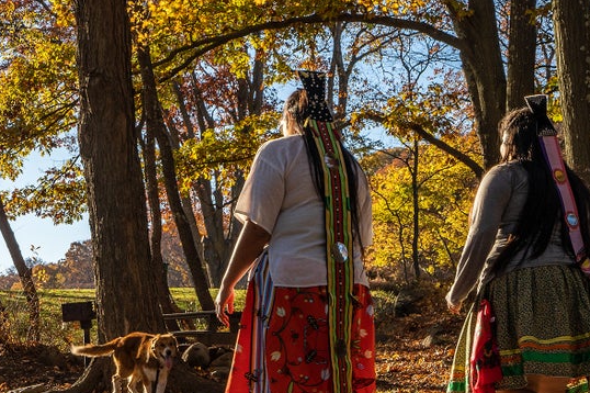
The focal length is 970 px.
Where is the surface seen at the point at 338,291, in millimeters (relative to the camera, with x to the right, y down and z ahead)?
(198, 437, 4432)

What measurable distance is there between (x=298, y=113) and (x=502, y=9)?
17170 millimetres

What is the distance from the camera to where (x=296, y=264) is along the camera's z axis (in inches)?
173

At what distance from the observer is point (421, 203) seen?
31610 mm

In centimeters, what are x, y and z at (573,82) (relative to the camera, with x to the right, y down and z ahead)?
(292, -119, 1020)

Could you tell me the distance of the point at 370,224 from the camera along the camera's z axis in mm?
4789

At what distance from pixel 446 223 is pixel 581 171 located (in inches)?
904

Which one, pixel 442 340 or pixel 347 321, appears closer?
pixel 347 321

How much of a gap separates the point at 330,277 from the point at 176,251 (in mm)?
44593

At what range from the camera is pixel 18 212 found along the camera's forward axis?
18.1m

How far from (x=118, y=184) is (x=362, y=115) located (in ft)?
25.6

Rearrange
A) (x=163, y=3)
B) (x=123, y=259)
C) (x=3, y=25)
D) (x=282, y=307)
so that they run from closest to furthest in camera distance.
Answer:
(x=282, y=307) < (x=123, y=259) < (x=163, y=3) < (x=3, y=25)

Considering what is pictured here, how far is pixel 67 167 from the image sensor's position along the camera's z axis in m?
17.6

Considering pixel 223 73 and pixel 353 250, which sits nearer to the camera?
pixel 353 250

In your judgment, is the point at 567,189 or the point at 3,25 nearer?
the point at 567,189

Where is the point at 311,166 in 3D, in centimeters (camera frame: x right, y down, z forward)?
(8, -14, 444)

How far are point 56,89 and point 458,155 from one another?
690 cm

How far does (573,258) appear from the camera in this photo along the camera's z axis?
15.6 feet

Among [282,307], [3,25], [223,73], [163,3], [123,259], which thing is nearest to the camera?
[282,307]

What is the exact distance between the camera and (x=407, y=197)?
30.6 m

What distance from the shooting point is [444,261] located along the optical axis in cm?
3331

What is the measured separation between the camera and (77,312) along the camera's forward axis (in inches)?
590

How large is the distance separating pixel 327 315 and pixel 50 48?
1320cm
